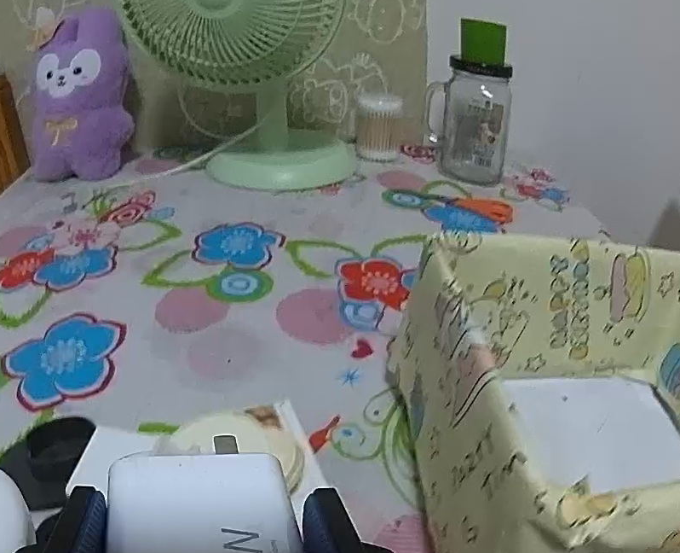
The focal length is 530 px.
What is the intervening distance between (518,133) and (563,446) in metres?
0.557

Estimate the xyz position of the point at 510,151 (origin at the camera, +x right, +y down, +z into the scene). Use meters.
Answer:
(0.254, -0.184, 0.725)

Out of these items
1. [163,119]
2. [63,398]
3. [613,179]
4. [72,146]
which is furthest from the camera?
[613,179]

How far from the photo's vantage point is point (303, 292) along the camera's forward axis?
0.382 meters

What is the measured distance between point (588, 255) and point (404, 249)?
20.1cm

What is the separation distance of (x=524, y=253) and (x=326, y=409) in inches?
5.35

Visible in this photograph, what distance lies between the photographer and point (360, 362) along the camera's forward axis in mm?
321

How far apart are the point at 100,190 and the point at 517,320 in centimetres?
47.1

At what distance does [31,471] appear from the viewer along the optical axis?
0.707ft

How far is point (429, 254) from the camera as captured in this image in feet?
0.794

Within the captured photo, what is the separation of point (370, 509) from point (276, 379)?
101mm

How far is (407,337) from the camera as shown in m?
0.272

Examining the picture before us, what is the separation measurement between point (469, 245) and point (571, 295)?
73mm

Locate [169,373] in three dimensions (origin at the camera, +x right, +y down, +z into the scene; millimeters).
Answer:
(-102, 58, 300)

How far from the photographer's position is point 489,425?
0.160 m

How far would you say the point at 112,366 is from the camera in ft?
0.989

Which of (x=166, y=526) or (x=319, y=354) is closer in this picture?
(x=166, y=526)

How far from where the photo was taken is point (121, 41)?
0.570 metres

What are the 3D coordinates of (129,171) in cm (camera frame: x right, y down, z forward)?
(-24.8, -13.4, 59.7)

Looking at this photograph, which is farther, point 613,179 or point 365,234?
point 613,179

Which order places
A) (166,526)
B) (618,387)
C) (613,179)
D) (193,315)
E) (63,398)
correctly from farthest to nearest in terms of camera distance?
(613,179), (193,315), (618,387), (63,398), (166,526)

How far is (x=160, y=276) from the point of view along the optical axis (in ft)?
1.286

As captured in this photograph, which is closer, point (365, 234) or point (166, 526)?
point (166, 526)
